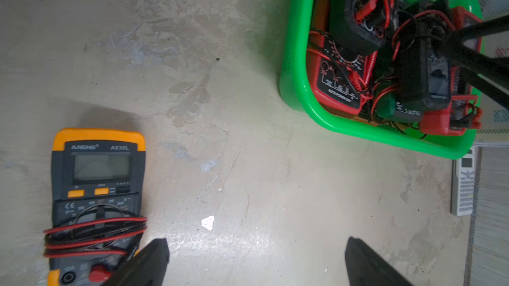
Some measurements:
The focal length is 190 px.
Query: After a vertical flip of this frame, where would the multimeter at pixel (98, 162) appear: left or right?
Result: Left
Query: To slide the multimeter toward the centre of the photo, which side of it should I push, left or right?
Result: Left
